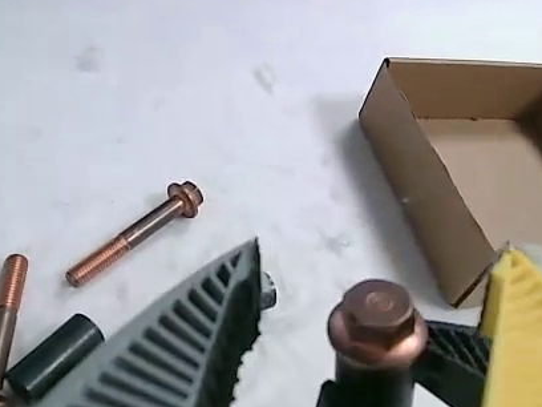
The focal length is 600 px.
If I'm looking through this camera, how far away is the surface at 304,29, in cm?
39.2

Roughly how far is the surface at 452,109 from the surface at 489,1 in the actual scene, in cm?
17.0

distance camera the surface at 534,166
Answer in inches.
14.3

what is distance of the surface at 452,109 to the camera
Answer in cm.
36.9

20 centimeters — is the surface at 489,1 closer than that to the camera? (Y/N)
N

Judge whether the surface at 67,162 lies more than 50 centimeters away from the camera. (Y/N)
N

